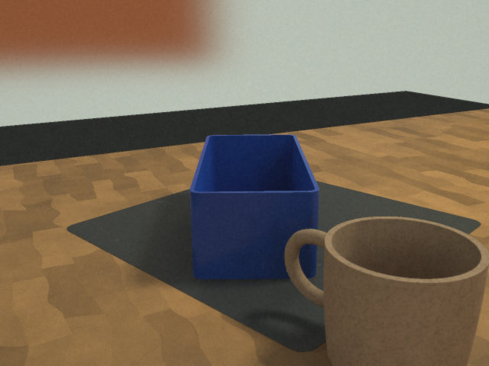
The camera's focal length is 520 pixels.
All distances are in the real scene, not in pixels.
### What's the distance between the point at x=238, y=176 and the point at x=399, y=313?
35 cm

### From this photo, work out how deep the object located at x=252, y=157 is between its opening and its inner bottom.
7 cm

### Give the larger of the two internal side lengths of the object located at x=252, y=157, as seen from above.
20 cm

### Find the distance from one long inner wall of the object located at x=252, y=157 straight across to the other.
9 cm

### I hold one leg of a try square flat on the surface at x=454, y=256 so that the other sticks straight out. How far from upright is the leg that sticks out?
89°

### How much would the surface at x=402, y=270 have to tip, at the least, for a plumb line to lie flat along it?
3°

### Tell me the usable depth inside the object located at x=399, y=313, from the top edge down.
7 cm

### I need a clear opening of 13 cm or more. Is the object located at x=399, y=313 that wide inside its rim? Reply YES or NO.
NO

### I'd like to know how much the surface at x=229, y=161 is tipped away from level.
90°

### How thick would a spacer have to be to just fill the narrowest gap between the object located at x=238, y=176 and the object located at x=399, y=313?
4 cm

